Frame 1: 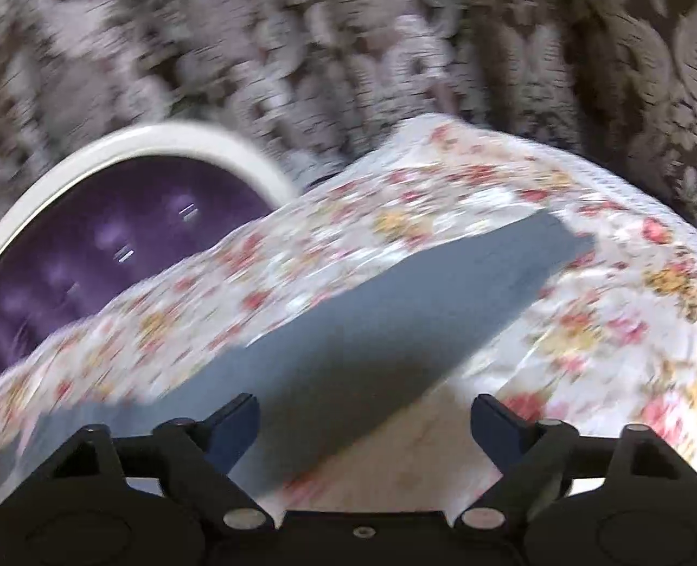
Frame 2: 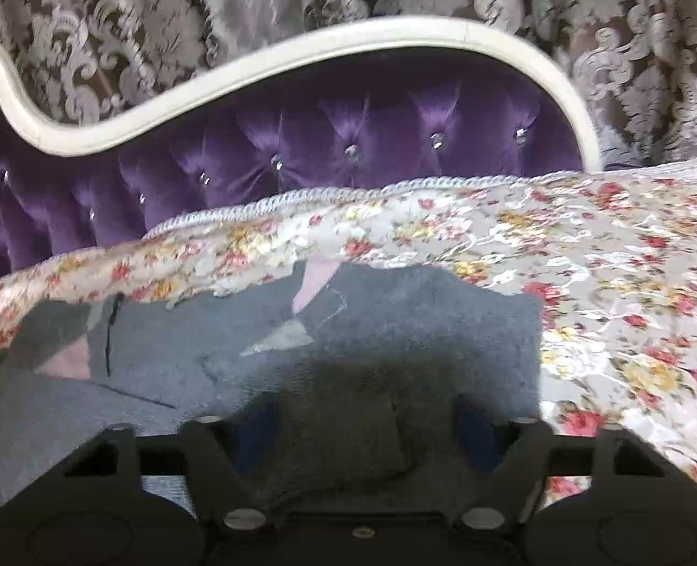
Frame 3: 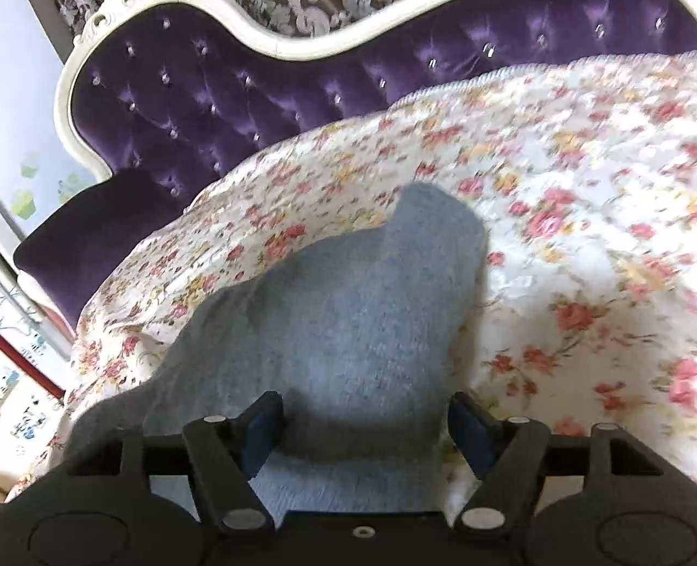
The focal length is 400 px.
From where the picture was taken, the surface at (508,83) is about 0.438 m away.
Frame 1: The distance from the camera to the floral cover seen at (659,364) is 0.149 m.
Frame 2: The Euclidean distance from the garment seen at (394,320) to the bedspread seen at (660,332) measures 0.150 m.
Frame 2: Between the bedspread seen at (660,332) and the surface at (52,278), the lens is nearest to the bedspread seen at (660,332).
